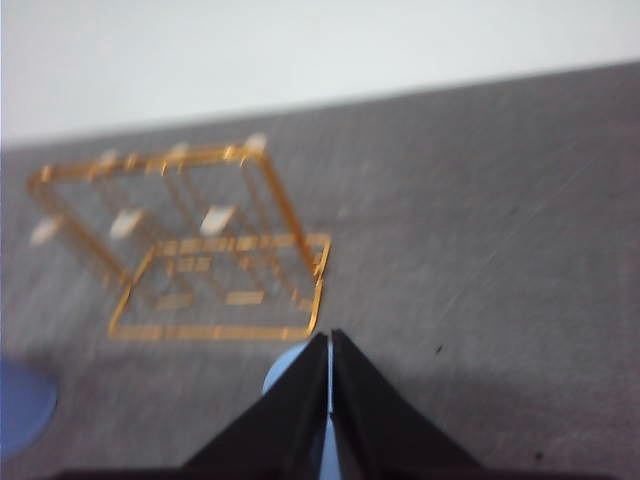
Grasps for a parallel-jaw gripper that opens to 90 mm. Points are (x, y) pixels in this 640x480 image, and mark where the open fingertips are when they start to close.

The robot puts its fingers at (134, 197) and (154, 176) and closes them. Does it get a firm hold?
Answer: Yes

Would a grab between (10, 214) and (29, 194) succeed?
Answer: No

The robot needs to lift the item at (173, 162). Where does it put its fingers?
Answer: [[134, 197], [149, 176]]

